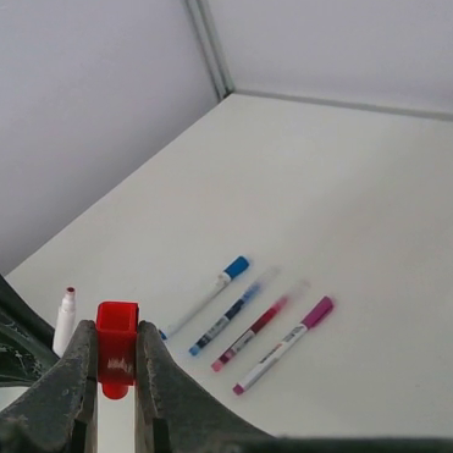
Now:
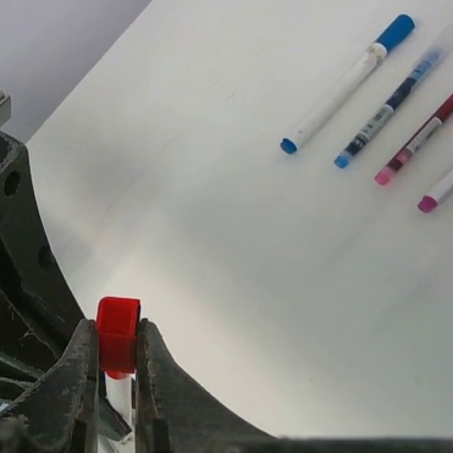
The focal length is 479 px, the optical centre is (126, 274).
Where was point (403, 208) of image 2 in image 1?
[225, 389]
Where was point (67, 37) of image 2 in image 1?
[27, 221]
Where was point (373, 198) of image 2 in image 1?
[208, 379]
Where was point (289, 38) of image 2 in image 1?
[176, 256]
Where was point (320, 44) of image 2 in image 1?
[193, 265]
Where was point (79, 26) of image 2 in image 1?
[37, 215]
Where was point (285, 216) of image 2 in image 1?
hidden
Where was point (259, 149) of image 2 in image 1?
hidden
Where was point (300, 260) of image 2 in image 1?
hidden
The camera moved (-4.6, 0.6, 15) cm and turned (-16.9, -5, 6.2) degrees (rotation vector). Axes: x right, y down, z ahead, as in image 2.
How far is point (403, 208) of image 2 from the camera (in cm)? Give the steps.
Same point in image 1: (225, 389)
Lens distortion: small
Without the rotation = (225, 389) rotated by (16.9, 5, -6.2) degrees = (271, 233)
Shift in x = 271 − 403 = -132 px
Pixels from centre = 271 − 126 = 145 px
Depth = (focal length × move right − pixels from centre × move ahead) ÷ shift = (479 × (-4.6) − 145 × 15) ÷ (-132) = (-2203.4 − 2175) ÷ (-132) = -4378.4 ÷ (-132) = 33.2 cm
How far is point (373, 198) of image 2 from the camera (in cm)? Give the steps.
Same point in image 1: (208, 379)
Lens distortion: small
Without the rotation = (208, 379) rotated by (16.9, 5, -6.2) degrees = (253, 225)
Shift in x = 253 − 373 = -120 px
Pixels from centre = 253 − 126 = 127 px
Depth = (focal length × move right − pixels from centre × move ahead) ÷ shift = (479 × (-4.6) − 127 × 15) ÷ (-120) = (-2203.4 − 1905) ÷ (-120) = -4108.4 ÷ (-120) = 34.2 cm
